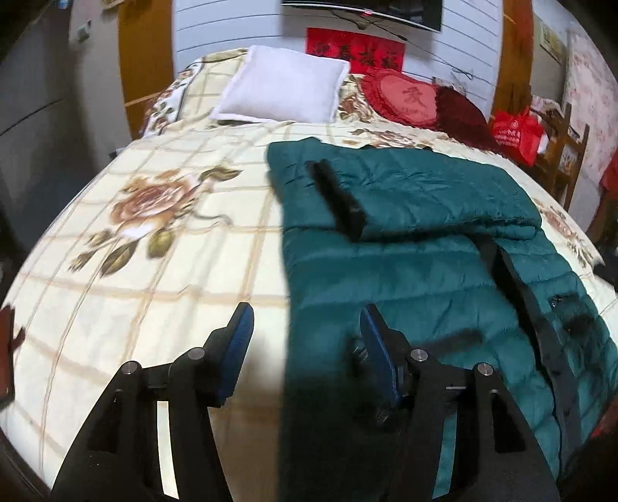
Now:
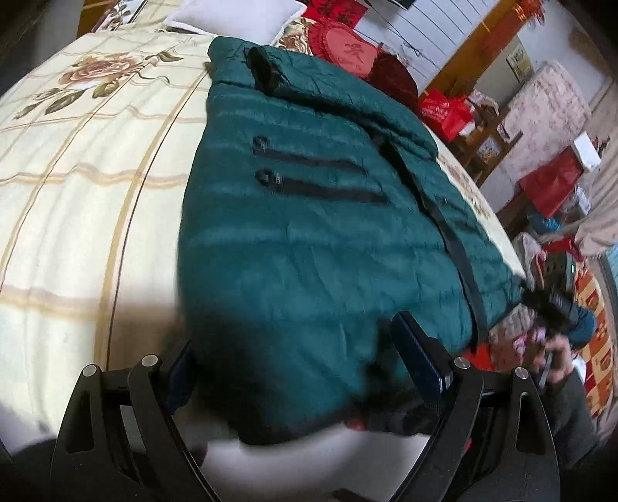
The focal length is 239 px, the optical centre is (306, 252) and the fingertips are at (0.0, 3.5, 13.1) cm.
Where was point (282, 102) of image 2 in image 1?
[373, 247]
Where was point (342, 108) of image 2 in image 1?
[443, 229]
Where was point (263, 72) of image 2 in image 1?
[339, 206]
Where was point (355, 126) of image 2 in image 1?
[461, 245]
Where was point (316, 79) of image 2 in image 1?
[406, 199]
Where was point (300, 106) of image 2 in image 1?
[396, 244]
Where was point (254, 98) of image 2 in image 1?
[337, 254]
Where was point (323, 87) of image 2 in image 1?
[419, 213]
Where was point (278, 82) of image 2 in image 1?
[362, 224]
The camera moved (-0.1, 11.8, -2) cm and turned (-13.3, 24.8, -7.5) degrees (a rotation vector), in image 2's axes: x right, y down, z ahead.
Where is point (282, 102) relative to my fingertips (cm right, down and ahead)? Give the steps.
In image 1: (373, 247)
Lens distortion: too large to triangulate
Depth ≈ 23.1 cm
Right of the camera ≈ -2.7 cm
Down from the camera ≈ -17.0 cm
Offset = (right, down, depth) − fingertips = (-2.7, -17.0, 23.1) − (0.0, 3.5, 13.1) = (-2.7, -20.5, 10.0) cm
Is that point where the fingertips would close? no
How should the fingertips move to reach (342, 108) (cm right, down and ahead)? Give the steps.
In image 1: (443, 229)
Lens distortion: too large to triangulate
Depth ≈ 25.9 cm
Right of the camera ≈ 4.5 cm
Down from the camera ≈ -18.1 cm
Offset = (right, down, depth) − fingertips = (4.5, -18.1, 25.9) − (0.0, 3.5, 13.1) = (4.5, -21.6, 12.8) cm
Is that point where the fingertips would close? no
